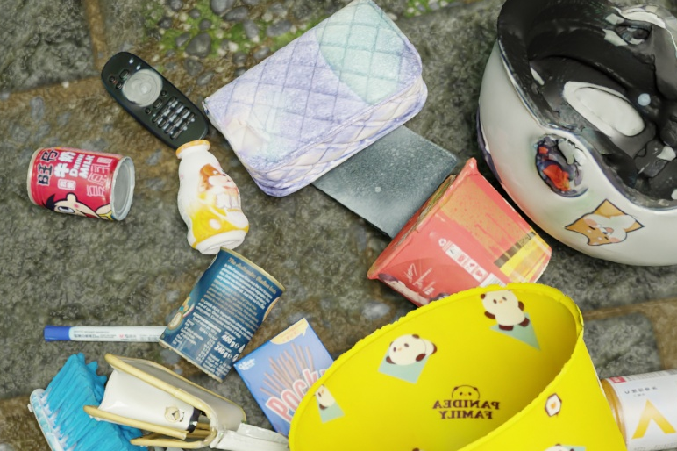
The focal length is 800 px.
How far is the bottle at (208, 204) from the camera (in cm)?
79.8
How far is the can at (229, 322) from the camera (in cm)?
77.4
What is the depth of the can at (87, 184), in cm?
81.9
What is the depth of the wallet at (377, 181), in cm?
77.7
